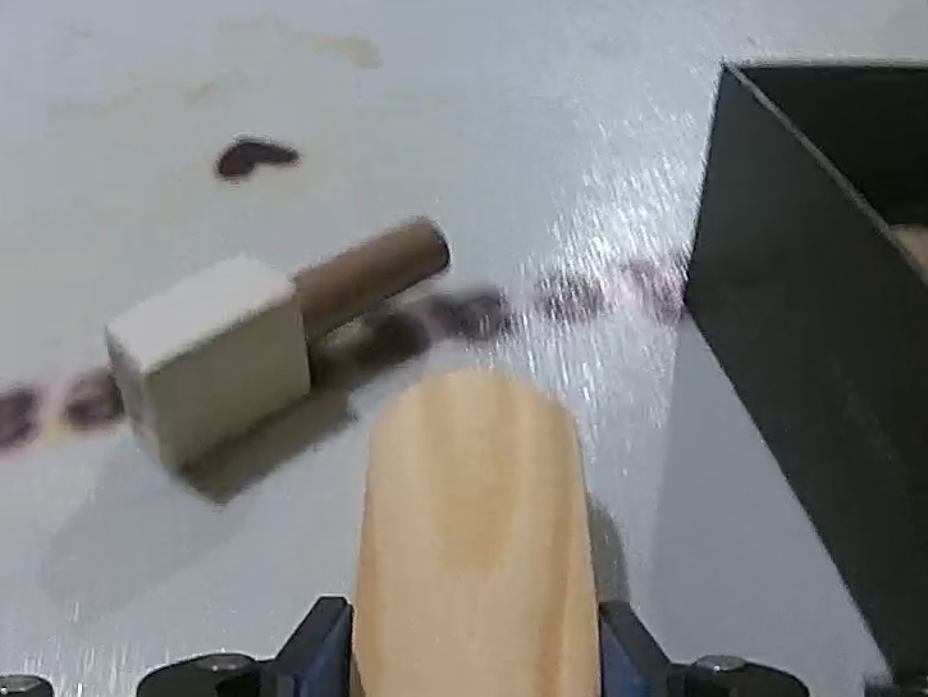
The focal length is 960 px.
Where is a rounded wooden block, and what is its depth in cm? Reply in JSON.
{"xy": [474, 581], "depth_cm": 14.1}
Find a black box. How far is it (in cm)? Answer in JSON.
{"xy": [913, 440], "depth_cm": 15.2}
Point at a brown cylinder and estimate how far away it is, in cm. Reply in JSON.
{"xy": [378, 276], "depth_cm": 21.6}
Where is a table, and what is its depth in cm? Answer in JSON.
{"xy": [542, 81], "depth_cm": 33.9}
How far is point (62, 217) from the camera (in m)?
0.271
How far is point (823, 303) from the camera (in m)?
0.175
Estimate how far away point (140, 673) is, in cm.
16.4
